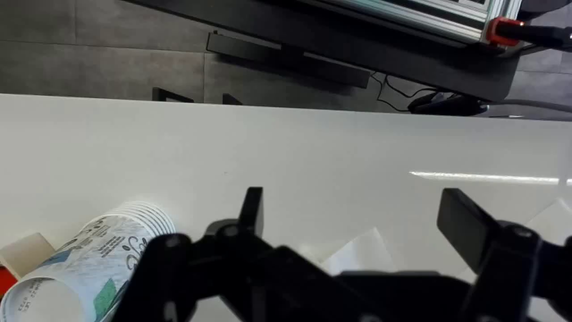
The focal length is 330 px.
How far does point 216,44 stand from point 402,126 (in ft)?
3.052

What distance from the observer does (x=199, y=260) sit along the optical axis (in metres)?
0.110

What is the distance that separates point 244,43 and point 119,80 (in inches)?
19.24

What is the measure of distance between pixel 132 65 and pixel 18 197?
954 mm

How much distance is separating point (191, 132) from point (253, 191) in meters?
0.266

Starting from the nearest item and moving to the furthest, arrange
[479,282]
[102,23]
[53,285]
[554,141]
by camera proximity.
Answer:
1. [479,282]
2. [53,285]
3. [554,141]
4. [102,23]

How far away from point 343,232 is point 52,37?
1.327 m

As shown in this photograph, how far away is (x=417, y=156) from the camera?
1.342 ft

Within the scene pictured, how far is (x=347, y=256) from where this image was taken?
419 mm

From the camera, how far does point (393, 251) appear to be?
0.422 m

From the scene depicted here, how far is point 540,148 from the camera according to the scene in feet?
1.367

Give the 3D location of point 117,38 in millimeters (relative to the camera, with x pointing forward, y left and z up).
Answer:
(1202, 625, 453)

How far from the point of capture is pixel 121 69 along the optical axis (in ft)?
3.991

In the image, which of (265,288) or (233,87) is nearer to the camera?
(265,288)

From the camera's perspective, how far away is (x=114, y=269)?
27.3 centimetres

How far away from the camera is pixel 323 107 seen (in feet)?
4.133

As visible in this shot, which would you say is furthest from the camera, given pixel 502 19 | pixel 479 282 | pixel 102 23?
pixel 102 23

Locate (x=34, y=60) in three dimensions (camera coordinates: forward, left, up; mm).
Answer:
(1199, 926, 374)

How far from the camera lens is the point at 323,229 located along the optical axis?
0.414m

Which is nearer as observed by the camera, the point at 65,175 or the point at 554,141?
the point at 65,175

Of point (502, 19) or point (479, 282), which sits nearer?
point (479, 282)

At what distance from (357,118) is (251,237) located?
31.5cm

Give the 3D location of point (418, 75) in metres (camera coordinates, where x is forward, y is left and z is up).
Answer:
(0.415, -0.164, 0.110)
